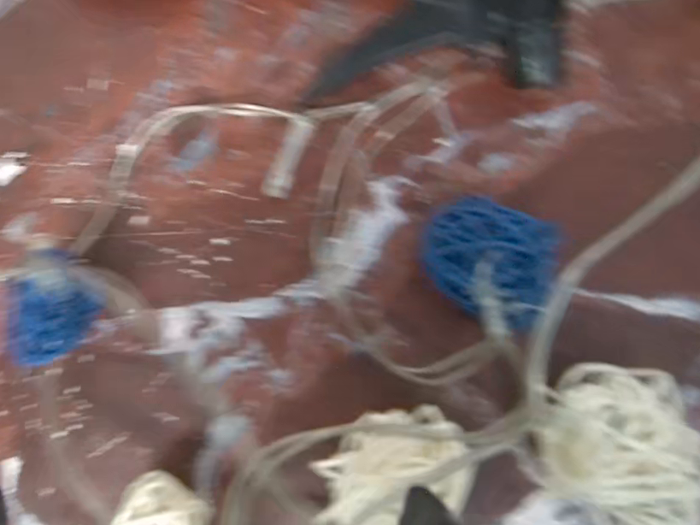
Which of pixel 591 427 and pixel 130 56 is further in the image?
pixel 130 56

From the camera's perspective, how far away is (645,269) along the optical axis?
183mm

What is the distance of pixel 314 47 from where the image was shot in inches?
7.59

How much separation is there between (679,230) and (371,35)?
0.319 feet

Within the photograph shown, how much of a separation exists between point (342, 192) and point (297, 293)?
0.033m

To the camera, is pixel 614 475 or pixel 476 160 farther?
pixel 476 160

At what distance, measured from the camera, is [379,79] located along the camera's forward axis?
191 millimetres

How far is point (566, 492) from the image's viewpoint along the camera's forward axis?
0.174 meters

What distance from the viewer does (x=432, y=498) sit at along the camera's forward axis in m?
0.100

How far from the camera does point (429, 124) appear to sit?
189 mm

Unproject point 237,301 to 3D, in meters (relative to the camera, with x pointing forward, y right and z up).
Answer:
(0.185, -0.037, -0.011)

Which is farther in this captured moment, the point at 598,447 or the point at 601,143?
the point at 601,143

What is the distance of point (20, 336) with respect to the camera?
157 mm

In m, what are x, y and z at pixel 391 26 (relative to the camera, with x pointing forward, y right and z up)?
(0.181, 0.012, 0.069)

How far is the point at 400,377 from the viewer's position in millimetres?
181

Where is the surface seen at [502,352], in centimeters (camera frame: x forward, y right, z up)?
(18.1, 3.9, -2.2)

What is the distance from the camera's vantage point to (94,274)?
0.187 metres

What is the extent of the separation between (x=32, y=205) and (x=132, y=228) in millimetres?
42

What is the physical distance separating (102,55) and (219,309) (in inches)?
3.97

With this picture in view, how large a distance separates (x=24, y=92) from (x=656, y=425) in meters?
0.217
